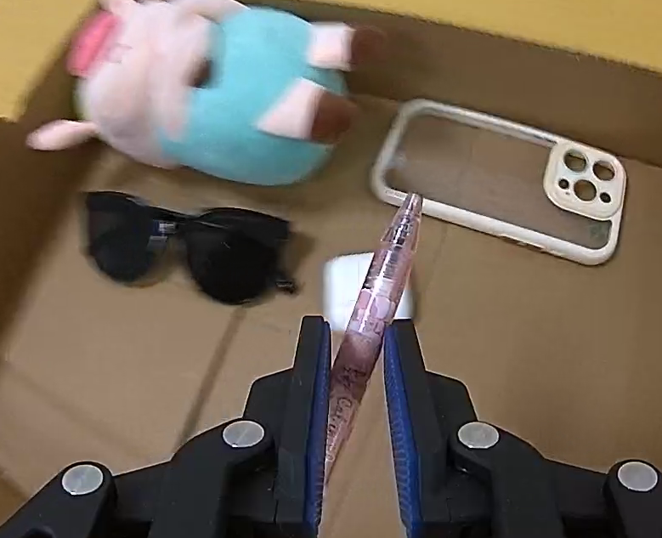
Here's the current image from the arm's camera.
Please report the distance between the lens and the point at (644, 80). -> 222 mm.
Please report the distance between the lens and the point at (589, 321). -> 252 mm.
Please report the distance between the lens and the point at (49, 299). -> 308 mm.
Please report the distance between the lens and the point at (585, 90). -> 248 mm.
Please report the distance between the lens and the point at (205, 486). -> 69 mm.
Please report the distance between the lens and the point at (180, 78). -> 239 mm.
